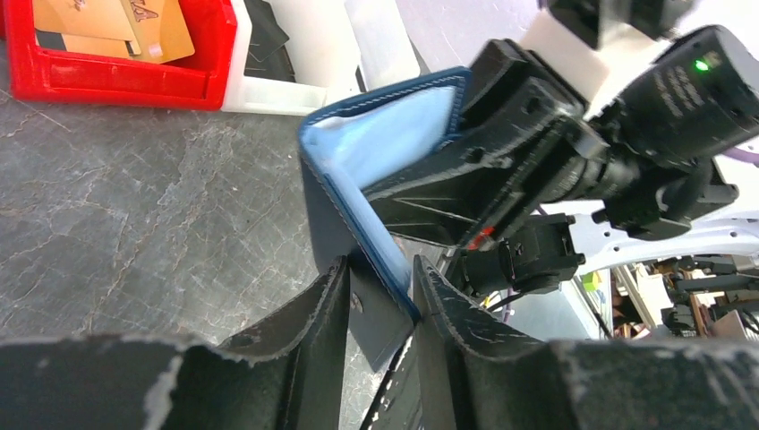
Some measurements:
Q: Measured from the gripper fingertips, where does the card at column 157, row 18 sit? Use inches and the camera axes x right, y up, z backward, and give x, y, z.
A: (-6.6, 6.5, -5.2)
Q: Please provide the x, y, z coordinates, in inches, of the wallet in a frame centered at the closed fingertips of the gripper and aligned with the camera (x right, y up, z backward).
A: (-0.1, 2.1, -0.3)
